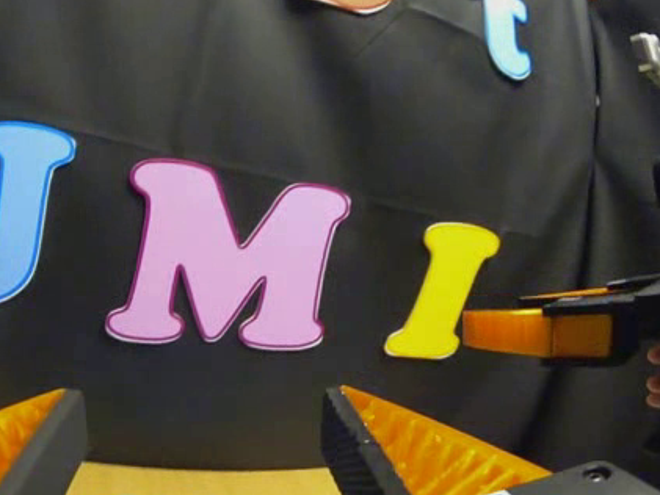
> How far is point x=129, y=163 from me, looking through this camera?
In camera coordinates, point x=129, y=163 has a depth of 0.661 m.
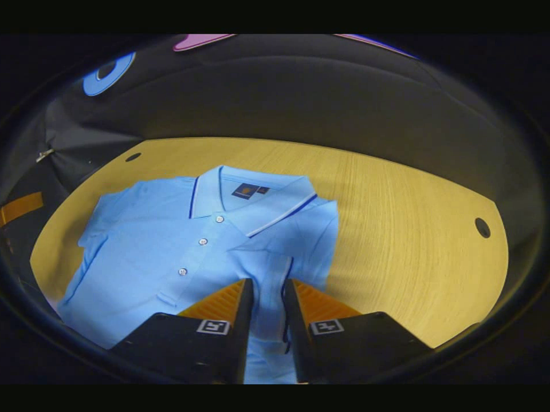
> How far is point x=175, y=114 from me, looking through this camera?
In camera coordinates, point x=175, y=114 has a depth of 0.335 m.
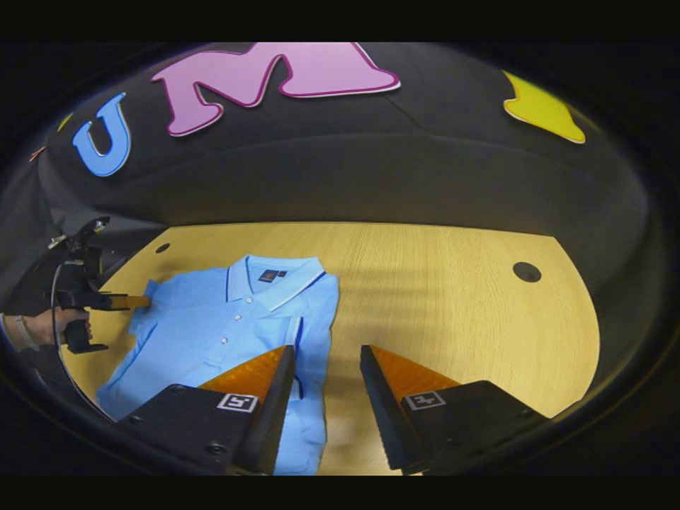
> How far is point x=244, y=387 from me, looking through this camera?
In camera coordinates, point x=244, y=387 has a depth of 0.076 m.
